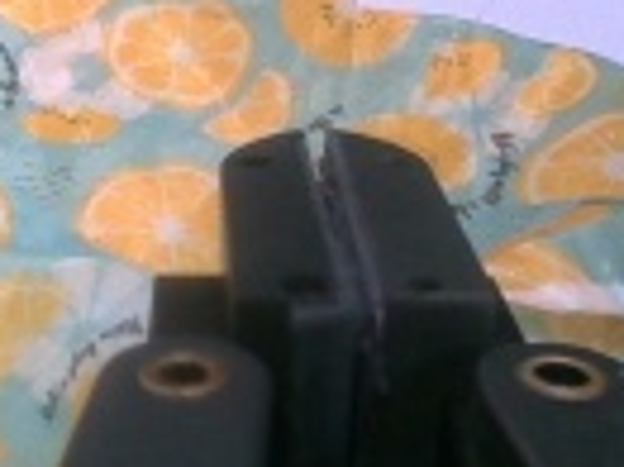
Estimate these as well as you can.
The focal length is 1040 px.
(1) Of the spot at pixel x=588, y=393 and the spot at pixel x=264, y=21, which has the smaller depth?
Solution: The spot at pixel x=588, y=393.
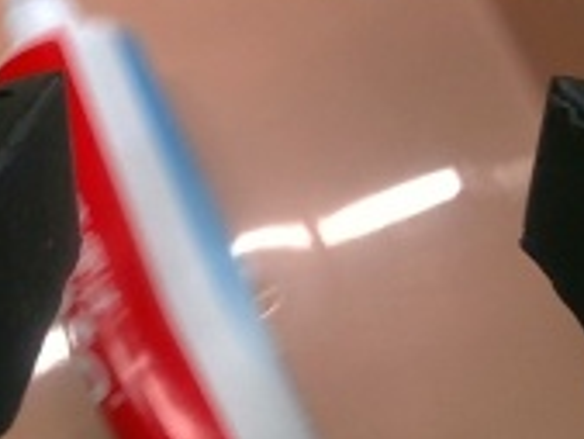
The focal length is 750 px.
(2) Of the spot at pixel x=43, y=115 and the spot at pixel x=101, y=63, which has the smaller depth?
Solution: The spot at pixel x=43, y=115.
